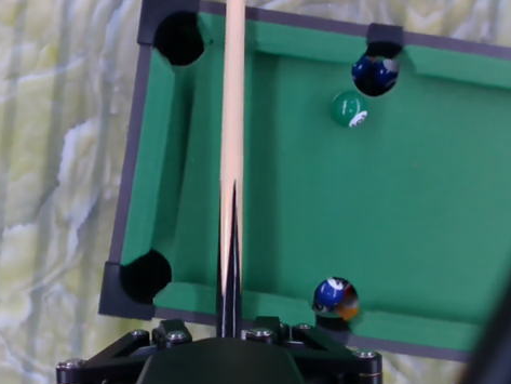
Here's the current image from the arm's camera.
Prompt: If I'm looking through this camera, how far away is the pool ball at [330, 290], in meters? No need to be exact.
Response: 0.38m

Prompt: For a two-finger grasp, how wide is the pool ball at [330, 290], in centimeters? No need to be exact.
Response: 2cm

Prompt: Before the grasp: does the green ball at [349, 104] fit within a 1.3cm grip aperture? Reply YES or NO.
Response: NO

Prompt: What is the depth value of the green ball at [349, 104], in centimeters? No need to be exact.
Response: 35cm

